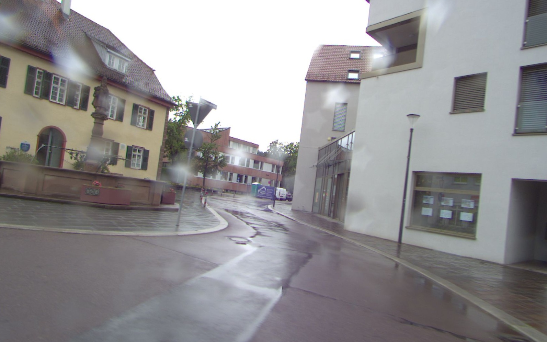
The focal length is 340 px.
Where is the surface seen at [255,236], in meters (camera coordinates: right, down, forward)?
(-0.55, 1.89, 10.09)

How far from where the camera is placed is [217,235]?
930cm

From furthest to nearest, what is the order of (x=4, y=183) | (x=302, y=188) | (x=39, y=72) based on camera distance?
1. (x=302, y=188)
2. (x=39, y=72)
3. (x=4, y=183)

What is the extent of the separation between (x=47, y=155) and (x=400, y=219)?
20.2 m

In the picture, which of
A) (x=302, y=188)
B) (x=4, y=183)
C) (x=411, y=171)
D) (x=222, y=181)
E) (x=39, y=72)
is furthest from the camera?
(x=222, y=181)

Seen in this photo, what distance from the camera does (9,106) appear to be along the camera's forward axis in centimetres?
1817

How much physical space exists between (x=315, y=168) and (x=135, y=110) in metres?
15.0

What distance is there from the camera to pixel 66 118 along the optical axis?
820 inches

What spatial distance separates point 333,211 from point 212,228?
43.3 ft

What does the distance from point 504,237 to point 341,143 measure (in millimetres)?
11760

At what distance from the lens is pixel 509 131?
39.5 feet

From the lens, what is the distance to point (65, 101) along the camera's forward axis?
68.2 ft

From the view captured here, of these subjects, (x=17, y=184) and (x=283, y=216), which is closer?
(x=17, y=184)

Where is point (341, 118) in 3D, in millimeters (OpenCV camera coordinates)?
(5724, -4268, 29031)

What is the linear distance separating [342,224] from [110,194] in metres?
11.5

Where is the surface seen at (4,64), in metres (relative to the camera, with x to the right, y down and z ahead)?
(-14.43, -5.53, 17.87)

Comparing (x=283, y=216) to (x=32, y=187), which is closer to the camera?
(x=32, y=187)

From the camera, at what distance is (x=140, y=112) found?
29.4 metres

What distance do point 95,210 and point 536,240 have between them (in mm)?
17384

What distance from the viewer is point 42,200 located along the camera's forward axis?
393 inches

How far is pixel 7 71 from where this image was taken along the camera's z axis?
1789 cm

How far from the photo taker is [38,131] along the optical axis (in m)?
19.4

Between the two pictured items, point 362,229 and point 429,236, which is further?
point 362,229
